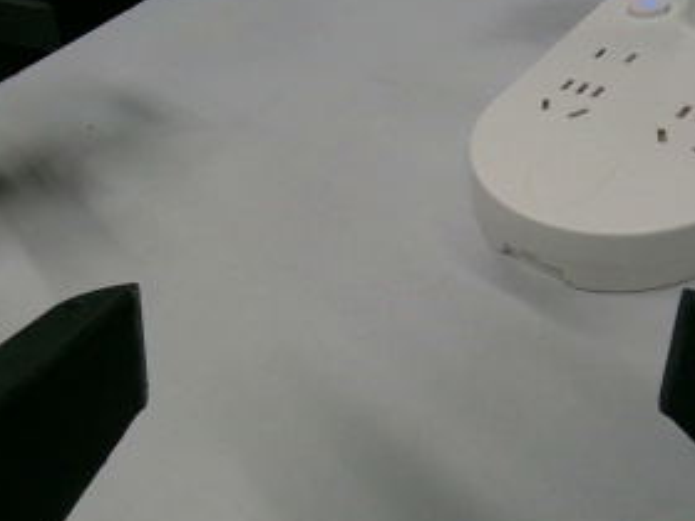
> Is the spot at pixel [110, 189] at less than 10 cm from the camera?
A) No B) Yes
A) No
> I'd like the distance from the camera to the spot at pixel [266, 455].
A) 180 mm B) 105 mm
A) 180 mm
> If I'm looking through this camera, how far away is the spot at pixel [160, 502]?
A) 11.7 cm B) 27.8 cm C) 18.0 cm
C) 18.0 cm
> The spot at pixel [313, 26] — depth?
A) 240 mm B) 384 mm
B) 384 mm
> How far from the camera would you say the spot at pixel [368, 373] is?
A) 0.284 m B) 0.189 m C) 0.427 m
B) 0.189 m
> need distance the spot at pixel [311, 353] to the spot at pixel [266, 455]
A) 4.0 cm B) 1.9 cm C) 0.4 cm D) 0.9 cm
A) 4.0 cm
